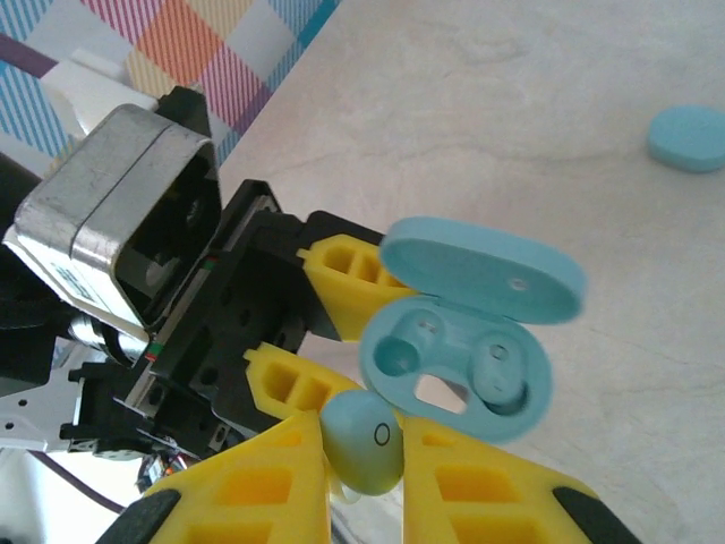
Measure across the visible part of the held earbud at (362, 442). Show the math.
True span ≈ 1.9 cm
Edge pixels: (360, 390), (364, 494)
Span in the image = √((364 - 360)² + (494 - 390)²) = 104 px
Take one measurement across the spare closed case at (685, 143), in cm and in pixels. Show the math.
True span ≈ 4.9 cm
Edge pixels: (685, 105), (685, 170)
Span in the image = 170 - 105 = 65 px
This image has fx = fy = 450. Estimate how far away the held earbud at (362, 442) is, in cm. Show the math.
Depth = focal length × true span / span in the image = 450 × 1.9 / 104 = 8.2 cm
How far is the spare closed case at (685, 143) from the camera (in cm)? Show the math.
Depth = focal length × true span / span in the image = 450 × 4.9 / 65 = 33.9 cm
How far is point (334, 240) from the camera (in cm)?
14.6
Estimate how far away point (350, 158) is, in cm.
52.8
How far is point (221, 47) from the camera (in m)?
0.627
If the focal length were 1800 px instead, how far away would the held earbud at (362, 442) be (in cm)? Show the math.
Depth = focal length × true span / span in the image = 1800 × 1.9 / 104 = 32.9 cm
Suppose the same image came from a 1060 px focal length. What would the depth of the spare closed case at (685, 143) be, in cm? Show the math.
Depth = focal length × true span / span in the image = 1060 × 4.9 / 65 = 79.9 cm
